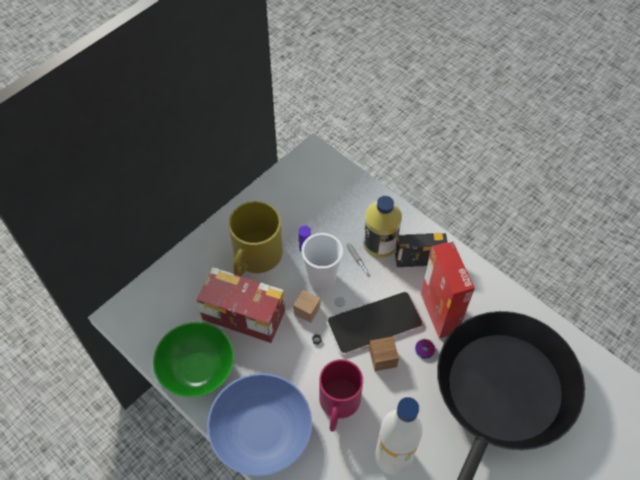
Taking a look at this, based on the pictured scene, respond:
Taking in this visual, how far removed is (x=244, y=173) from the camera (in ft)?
5.67

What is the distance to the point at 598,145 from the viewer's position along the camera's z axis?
2.48 meters

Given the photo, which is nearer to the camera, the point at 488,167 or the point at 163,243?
the point at 163,243

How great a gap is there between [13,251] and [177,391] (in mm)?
1230

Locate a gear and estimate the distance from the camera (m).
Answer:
[425, 344], 1.318 m

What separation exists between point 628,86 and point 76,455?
209.0cm

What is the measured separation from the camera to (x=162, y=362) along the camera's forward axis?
4.210 feet

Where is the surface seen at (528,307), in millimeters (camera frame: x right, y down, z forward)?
(371, 120, 1366)

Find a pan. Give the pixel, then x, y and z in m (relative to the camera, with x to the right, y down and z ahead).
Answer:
(509,383), at (0.318, 0.241, 1.287)

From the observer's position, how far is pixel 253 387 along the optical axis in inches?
49.81

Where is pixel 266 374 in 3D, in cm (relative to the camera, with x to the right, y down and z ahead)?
(-8.8, 22.0, 125.6)

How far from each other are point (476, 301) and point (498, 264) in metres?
0.91

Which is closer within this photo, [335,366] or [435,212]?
[335,366]

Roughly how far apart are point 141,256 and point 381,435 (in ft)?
2.38

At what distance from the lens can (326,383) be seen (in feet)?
4.21

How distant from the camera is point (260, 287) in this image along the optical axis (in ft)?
4.25

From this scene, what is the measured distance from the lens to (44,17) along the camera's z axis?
9.116 ft

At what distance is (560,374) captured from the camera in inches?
50.81

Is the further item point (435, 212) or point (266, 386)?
point (435, 212)
